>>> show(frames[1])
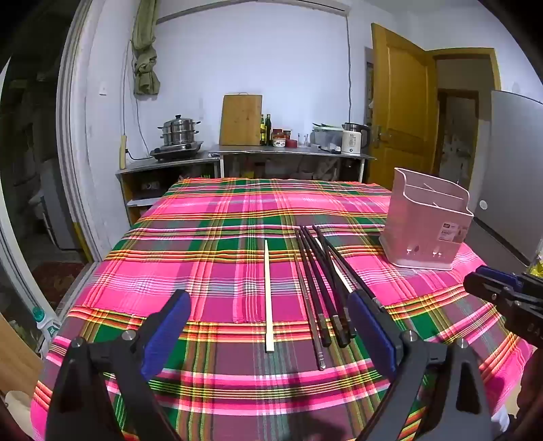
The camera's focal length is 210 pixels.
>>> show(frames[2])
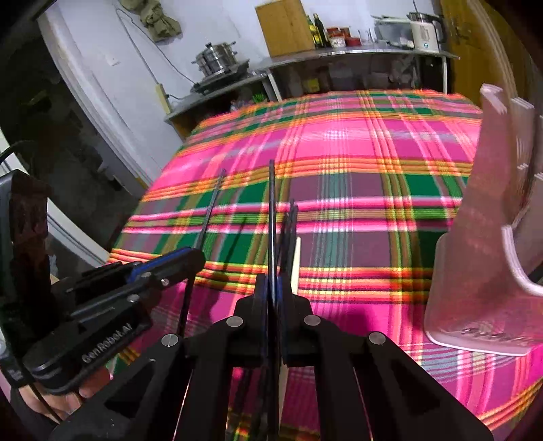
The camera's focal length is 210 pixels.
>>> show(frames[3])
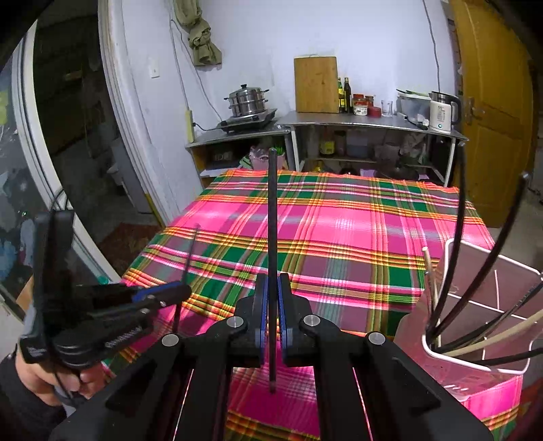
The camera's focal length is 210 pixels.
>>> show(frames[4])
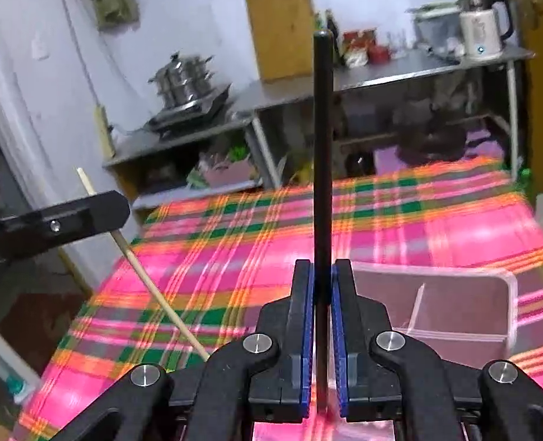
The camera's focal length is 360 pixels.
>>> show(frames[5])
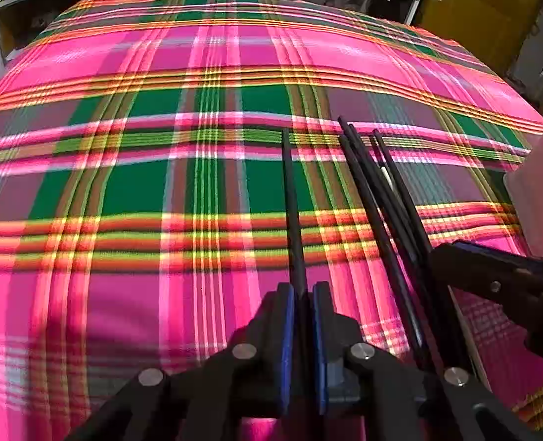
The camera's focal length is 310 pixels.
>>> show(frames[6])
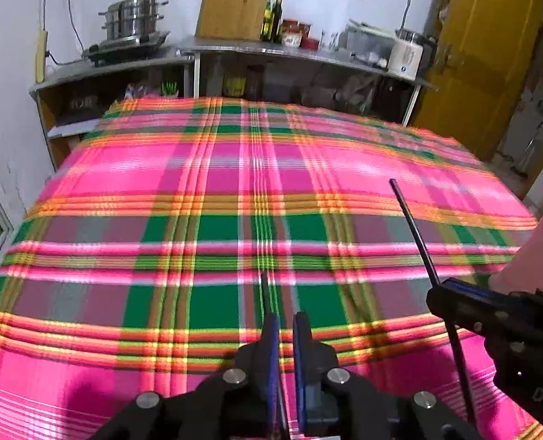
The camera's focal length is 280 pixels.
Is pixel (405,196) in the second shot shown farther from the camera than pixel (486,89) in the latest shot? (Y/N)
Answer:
N
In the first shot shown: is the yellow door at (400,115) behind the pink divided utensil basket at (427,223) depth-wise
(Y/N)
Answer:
Y
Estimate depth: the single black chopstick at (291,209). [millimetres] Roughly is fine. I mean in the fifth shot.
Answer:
~154 millimeters
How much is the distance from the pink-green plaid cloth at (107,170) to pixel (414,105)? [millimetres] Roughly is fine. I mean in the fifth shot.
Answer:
~242 millimeters
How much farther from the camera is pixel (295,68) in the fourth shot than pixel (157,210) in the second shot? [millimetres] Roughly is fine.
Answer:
1204 millimeters
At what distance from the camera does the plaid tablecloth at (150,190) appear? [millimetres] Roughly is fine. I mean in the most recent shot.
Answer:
~265 millimeters
